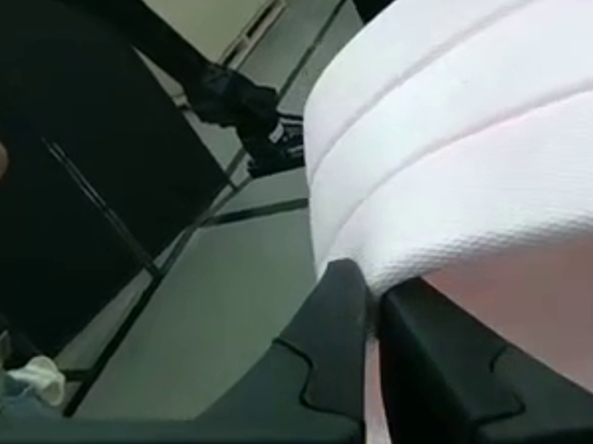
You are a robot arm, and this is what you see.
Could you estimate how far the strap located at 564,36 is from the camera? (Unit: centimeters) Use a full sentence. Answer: The distance from the camera to the strap located at 564,36 is 9.8 cm.
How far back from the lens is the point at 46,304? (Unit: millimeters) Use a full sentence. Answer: The range from the camera to the point at 46,304 is 2316 mm.
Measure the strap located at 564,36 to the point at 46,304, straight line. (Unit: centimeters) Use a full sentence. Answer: The distance from the strap located at 564,36 to the point at 46,304 is 242.6 cm.
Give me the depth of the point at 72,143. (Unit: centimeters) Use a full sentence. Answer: Along the camera's viewing axis, the point at 72,143 is 234.1 cm out.
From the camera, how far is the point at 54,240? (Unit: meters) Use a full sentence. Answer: In this image, the depth of the point at 54,240 is roughly 2.321 m.
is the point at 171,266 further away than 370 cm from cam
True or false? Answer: false
